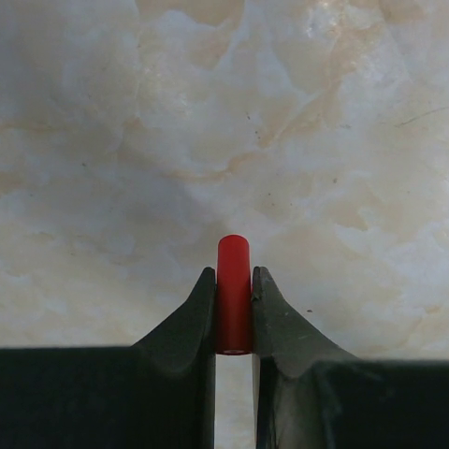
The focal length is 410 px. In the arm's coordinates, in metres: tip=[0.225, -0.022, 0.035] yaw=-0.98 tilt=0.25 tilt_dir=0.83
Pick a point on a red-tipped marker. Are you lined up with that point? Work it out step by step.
Red-tipped marker: at (232, 301)
Going straight down, the gripper lands at: (241, 236)
Error right in the image: about 0.000 m
Error up in the image: about 0.012 m (measured in the arm's xy plane; from this camera angle, the point appears below the landing spot)
Image right, in the arm's axes = (cos(yaw), sin(yaw)) = (cos(-0.98), sin(-0.98)) = (0.557, -0.830)
Image up, in the arm's axes = (-sin(yaw), cos(yaw)) = (0.830, 0.557)
Move = error right * image right + error up * image up = 0.000 * (0.557, -0.830) + 0.012 * (0.830, 0.557) = (0.010, 0.007) m
Target = tip + move = (0.225, -0.022) + (0.010, 0.007) = (0.235, -0.015) m
Distance to move = sqrt(0.010^2 + 0.007^2) = 0.012 m
Lined up (within 0.02 m)? 0.012 < 0.02, so yes
